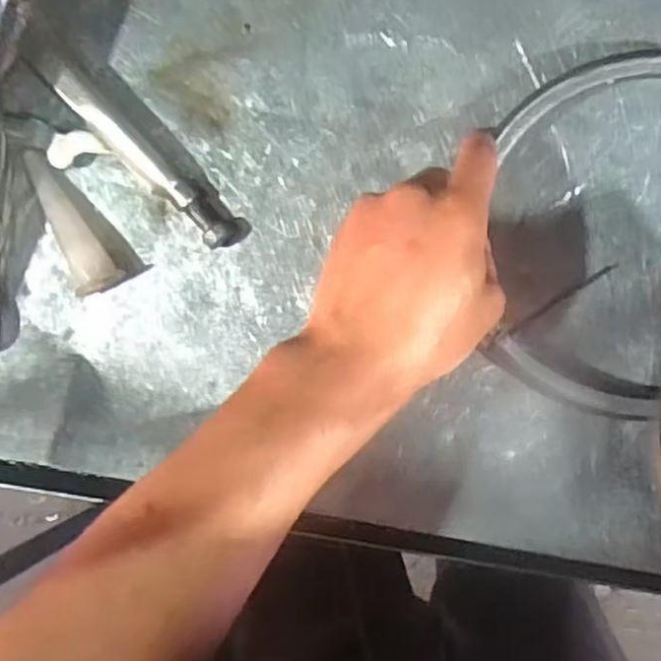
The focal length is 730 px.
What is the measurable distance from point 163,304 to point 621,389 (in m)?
0.270

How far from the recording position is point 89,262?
43.7 centimetres

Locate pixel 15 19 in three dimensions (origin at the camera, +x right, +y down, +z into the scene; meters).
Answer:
(-0.158, -0.157, 0.398)

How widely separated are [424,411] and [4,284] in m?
0.255

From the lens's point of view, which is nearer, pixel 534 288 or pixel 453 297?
pixel 453 297

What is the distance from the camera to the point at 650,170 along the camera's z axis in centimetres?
39.6

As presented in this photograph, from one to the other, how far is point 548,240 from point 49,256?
0.940 ft

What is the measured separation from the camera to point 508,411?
16.51 inches

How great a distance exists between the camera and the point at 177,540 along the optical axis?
0.908 ft

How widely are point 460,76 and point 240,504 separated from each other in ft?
0.879

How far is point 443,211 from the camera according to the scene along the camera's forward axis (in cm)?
32.5

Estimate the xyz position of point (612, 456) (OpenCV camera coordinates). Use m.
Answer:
(0.164, 0.073, 0.410)

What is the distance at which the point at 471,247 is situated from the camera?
0.323 meters

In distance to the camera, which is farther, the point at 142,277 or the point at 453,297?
the point at 142,277

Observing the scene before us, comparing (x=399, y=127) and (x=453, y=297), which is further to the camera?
(x=399, y=127)

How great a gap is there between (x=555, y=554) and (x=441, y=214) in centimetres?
21.2

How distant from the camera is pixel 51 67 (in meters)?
0.428

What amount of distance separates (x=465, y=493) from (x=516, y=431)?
1.83 inches

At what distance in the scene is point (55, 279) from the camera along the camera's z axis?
0.447m

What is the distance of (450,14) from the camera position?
41.1cm

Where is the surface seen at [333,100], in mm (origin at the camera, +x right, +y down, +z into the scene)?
(3, -131, 428)
